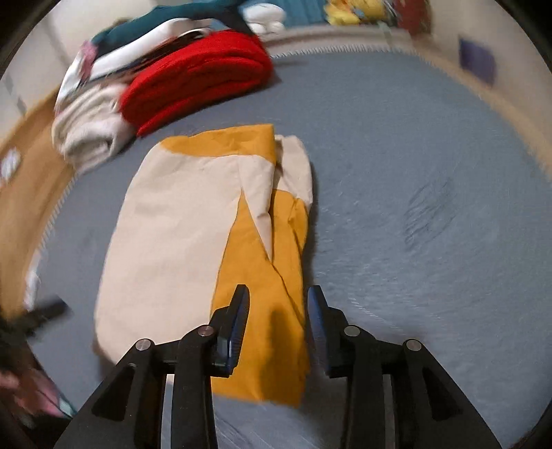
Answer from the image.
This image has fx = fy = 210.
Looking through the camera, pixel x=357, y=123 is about 36.1 cm away.
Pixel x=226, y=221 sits 21.6 cm from the camera.
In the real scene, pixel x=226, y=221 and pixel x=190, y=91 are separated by 60.0 cm, point to point.
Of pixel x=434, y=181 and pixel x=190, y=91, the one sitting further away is pixel x=190, y=91.
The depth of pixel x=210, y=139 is 28.4 cm.
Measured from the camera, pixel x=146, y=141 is 62.9 cm away.
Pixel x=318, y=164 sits 31.6 cm from the camera.
